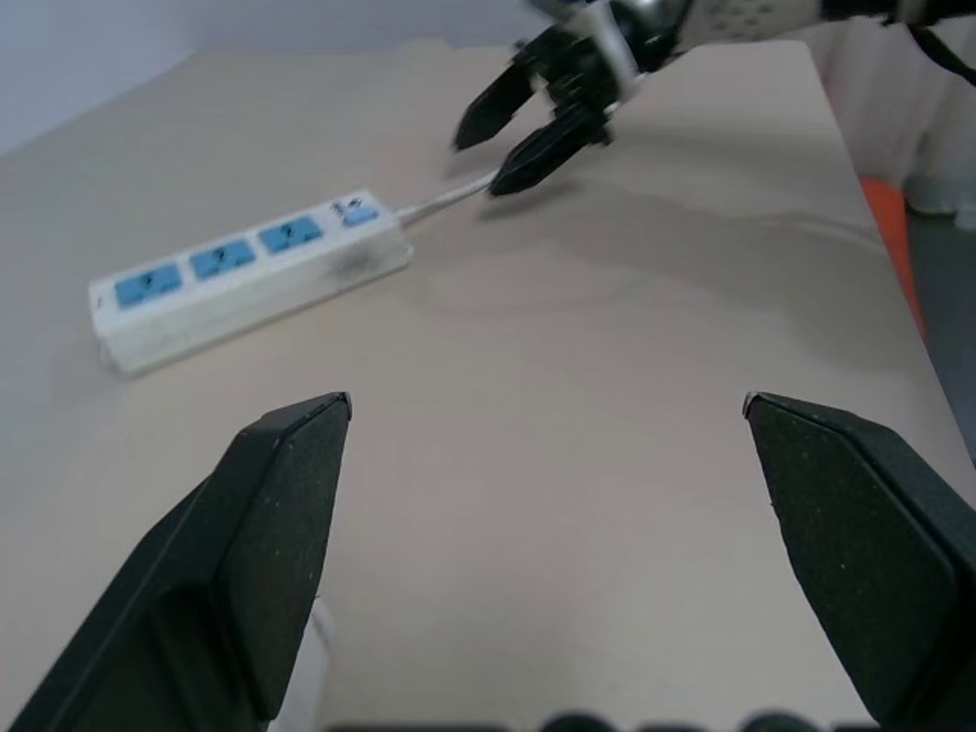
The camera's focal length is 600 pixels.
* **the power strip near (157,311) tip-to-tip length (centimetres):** 17.4
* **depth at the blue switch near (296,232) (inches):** 14.3
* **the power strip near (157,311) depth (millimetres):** 318
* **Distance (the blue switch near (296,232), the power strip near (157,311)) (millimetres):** 91
